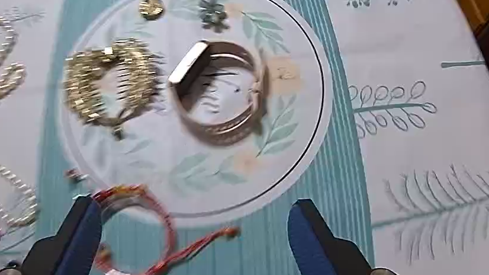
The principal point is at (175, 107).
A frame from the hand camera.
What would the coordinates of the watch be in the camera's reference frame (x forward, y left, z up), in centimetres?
(25.7, -0.8, 4.6)
